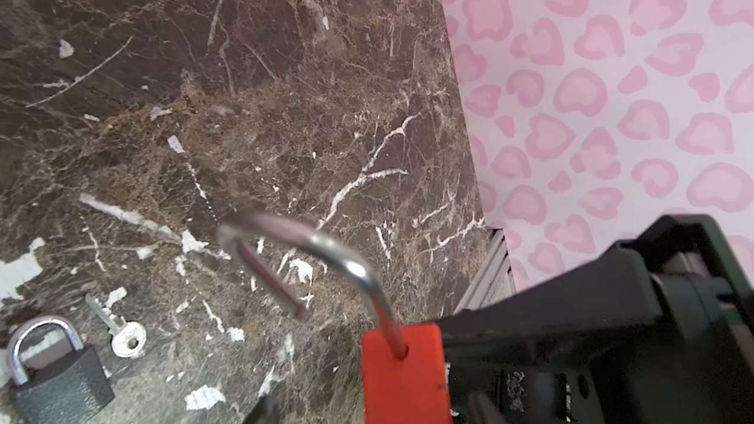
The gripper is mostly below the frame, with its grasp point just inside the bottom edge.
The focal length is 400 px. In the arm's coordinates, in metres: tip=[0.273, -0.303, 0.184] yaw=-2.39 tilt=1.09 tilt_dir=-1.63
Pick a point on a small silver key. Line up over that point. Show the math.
Small silver key: pixel (123, 332)
Going straight down, the gripper lands at: (366, 420)
Error right in the image ≈ 0.025 m (as if seen from straight overhead; perspective puts the point's pixel left of the landing spot)
Error up in the image ≈ 0.004 m
Image right, in the arm's axes = (cos(yaw), sin(yaw)) = (cos(-2.39), sin(-2.39)) = (-0.731, -0.683)
Image up, in the arm's axes = (-sin(yaw), cos(yaw)) = (0.683, -0.731)
Move = error right × image right + error up × image up = 0.025 × (-0.731, -0.683) + 0.004 × (0.683, -0.731) = (-0.016, -0.020) m
Target = tip + move = (0.273, -0.303) + (-0.016, -0.020) = (0.257, -0.323) m
Distance to move = √((-0.016)² + (-0.020)²) = 0.026 m
Lined up to begin with (within 0.02 m)? 0.026 ≥ 0.02, so no
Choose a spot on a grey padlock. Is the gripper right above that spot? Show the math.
Grey padlock: pixel (60, 383)
Going straight down, the gripper lands at: (366, 420)
Error right in the image ≈ -0.004 m
Error up in the image ≈ -0.013 m (as if seen from straight overhead; perspective puts the point's pixel above the landing spot)
Image right, in the arm's axes = (cos(yaw), sin(yaw)) = (cos(-2.39), sin(-2.39)) = (-0.731, -0.683)
Image up, in the arm's axes = (-sin(yaw), cos(yaw)) = (0.683, -0.731)
Move = error right × image right + error up × image up = -0.004 × (-0.731, -0.683) + (-0.013) × (0.683, -0.731) = (-0.006, 0.012) m
Target = tip + move = (0.273, -0.303) + (-0.006, 0.012) = (0.267, -0.291) m
Distance to move = √((-0.006)² + 0.012²) = 0.013 m
Lined up (within 0.02 m)? 0.013 < 0.02, so yes
